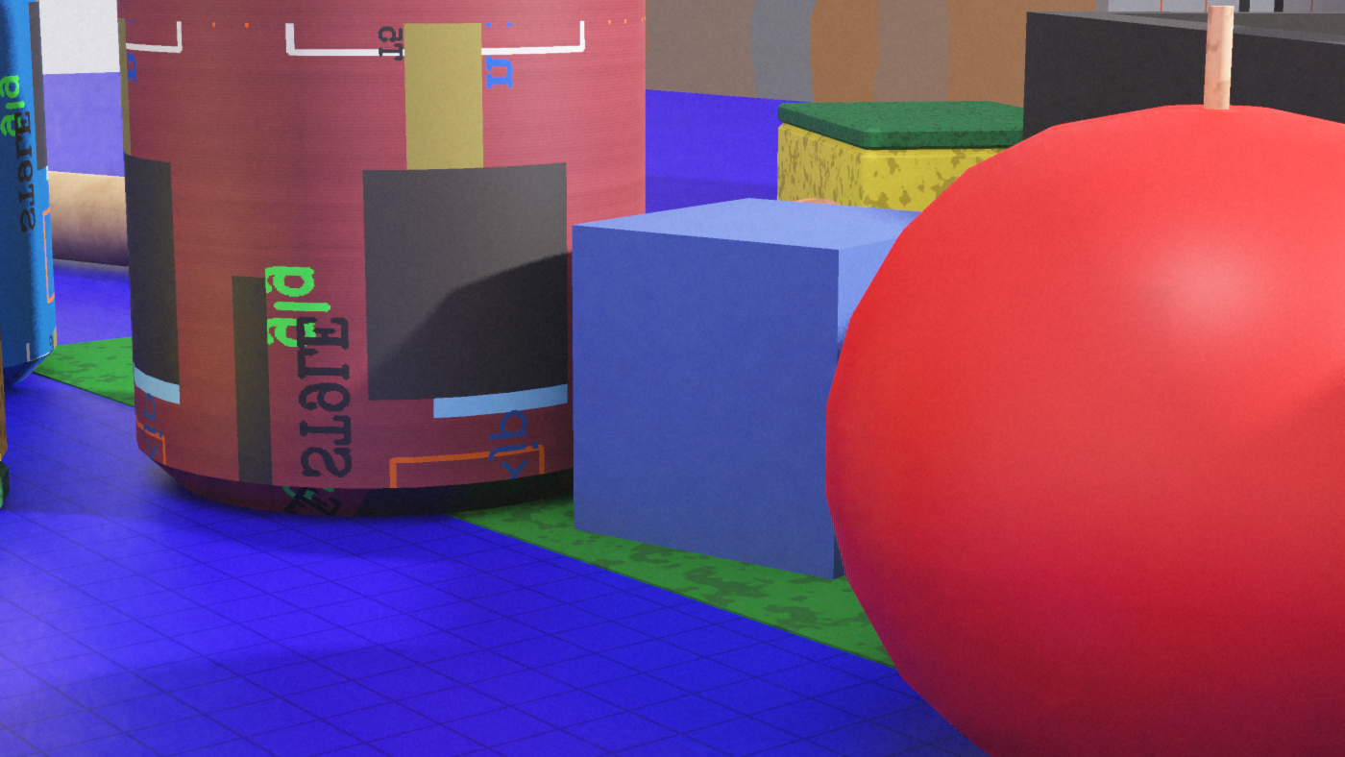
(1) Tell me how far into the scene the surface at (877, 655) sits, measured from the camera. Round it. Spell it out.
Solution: twenty-eight centimetres
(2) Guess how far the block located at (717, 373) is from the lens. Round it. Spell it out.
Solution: thirty-two centimetres
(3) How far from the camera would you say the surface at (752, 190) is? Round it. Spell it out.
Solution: eighty-three centimetres
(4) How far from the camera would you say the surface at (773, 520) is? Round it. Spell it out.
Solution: thirty-one centimetres
